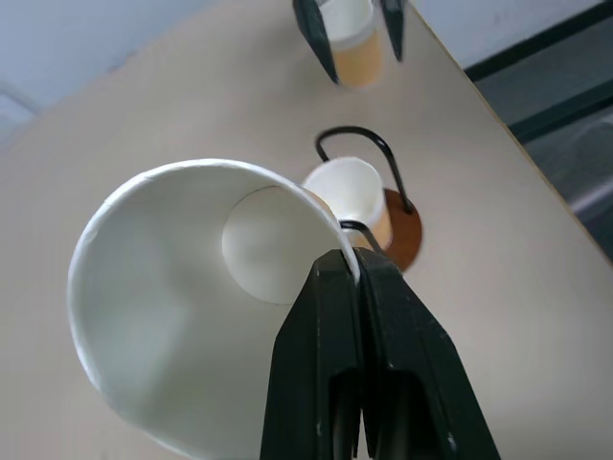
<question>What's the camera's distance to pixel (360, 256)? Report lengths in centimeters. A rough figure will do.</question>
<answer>8</answer>
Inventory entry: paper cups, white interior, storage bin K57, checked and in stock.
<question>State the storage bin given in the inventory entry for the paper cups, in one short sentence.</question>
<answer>The paper cups are in storage bin K57.</answer>
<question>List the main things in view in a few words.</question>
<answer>Cups, black grippers, a holder, a table</answer>
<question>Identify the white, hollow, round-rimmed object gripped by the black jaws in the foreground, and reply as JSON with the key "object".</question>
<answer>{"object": "cup"}</answer>
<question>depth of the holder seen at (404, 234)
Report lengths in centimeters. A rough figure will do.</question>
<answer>36</answer>
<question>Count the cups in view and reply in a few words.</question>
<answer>Three cups</answer>
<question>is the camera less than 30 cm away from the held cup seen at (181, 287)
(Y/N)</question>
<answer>Y</answer>
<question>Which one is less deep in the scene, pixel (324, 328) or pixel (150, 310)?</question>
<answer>pixel (324, 328)</answer>
